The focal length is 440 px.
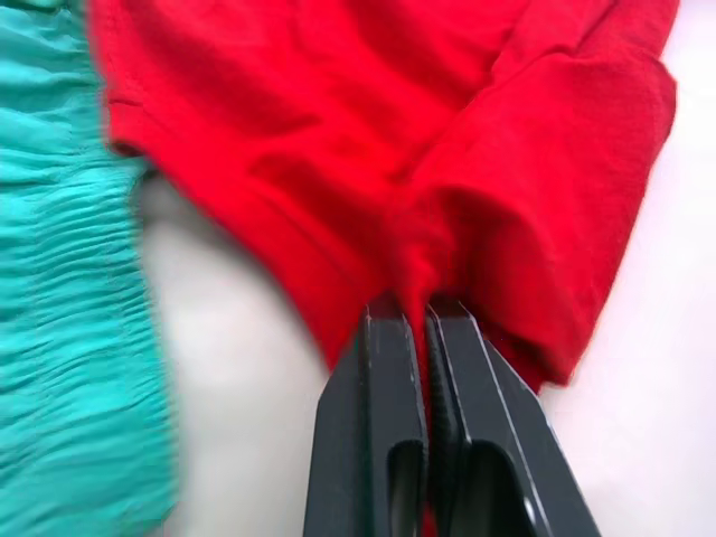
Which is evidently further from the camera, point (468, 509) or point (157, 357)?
point (157, 357)

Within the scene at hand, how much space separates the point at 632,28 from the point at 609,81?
0.137 ft

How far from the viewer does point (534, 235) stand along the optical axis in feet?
0.279

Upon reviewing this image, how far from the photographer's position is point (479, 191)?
0.275ft

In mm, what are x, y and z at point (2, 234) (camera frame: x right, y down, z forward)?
(-87, -8, 107)

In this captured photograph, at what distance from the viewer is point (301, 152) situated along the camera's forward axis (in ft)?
0.421

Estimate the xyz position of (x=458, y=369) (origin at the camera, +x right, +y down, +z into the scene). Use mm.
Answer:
(14, 15, 64)

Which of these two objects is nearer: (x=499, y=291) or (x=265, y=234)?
(x=499, y=291)

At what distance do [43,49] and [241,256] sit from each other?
0.112 meters

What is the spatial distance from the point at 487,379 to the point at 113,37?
172 mm

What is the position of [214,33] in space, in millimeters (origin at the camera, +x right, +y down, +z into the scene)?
(-51, -84, 155)

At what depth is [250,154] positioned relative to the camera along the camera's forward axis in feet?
0.430

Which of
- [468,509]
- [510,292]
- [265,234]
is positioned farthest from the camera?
[265,234]

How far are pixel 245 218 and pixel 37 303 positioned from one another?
52mm

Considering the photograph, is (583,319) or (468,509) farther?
(583,319)

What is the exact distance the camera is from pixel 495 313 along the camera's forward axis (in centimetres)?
8.6

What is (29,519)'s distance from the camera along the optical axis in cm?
7.9

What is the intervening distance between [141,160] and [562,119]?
12.4 centimetres

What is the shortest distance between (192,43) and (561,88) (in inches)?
4.82

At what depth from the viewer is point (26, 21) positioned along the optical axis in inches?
6.36

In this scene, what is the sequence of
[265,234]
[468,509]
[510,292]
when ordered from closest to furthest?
[468,509]
[510,292]
[265,234]

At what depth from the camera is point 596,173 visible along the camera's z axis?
0.381ft

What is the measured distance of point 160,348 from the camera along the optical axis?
0.336ft
